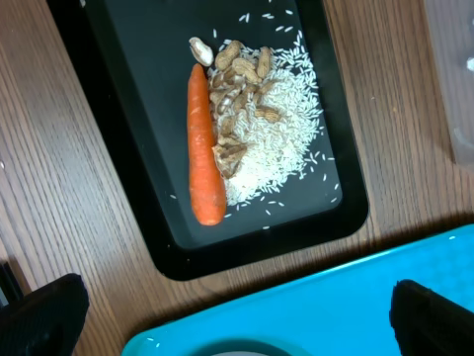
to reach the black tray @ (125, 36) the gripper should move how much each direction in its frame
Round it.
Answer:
left 10 centimetres, then up 6 centimetres, then forward 22 centimetres
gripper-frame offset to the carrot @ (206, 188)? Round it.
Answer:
left 3 centimetres, then down 5 centimetres, then forward 17 centimetres
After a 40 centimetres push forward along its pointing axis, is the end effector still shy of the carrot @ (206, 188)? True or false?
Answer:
false
